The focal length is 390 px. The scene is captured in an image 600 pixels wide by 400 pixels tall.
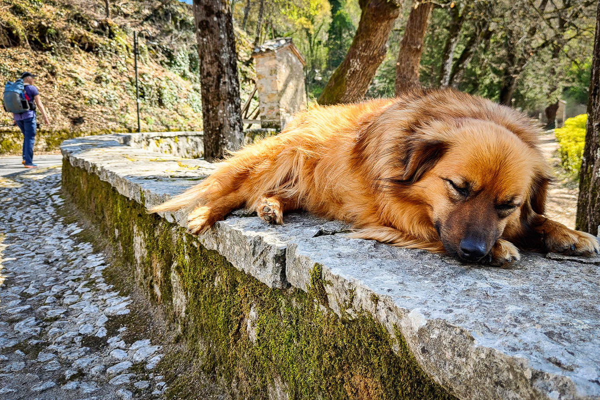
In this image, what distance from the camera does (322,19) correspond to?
48523mm

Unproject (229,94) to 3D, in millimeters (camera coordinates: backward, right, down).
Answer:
(-5962, -1092, -1626)

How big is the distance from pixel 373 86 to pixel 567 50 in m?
14.1

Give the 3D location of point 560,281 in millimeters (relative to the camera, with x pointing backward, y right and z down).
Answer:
(-1599, 1083, 339)

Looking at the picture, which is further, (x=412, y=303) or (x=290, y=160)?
(x=290, y=160)

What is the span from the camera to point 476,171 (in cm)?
194

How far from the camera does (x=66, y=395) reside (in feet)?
8.56

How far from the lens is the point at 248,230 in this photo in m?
2.34

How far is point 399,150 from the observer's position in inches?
89.8

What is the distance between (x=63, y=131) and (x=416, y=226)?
50.1 ft

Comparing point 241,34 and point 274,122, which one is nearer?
point 274,122

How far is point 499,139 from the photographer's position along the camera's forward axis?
199cm

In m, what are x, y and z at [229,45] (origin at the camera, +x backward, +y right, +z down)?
(-5.82, -1.07, -2.33)

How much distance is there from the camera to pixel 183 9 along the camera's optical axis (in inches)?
933

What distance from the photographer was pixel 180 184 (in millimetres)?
3792

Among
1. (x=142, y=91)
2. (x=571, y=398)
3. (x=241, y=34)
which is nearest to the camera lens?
(x=571, y=398)

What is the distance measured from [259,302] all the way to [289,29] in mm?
44068

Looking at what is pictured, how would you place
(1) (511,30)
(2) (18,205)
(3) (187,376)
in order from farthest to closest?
1. (1) (511,30)
2. (2) (18,205)
3. (3) (187,376)

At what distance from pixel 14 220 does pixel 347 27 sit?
4919 centimetres

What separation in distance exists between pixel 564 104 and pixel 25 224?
36.9m

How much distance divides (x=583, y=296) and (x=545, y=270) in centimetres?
34

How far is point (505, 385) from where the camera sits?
1.03 metres

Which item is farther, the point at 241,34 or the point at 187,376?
the point at 241,34
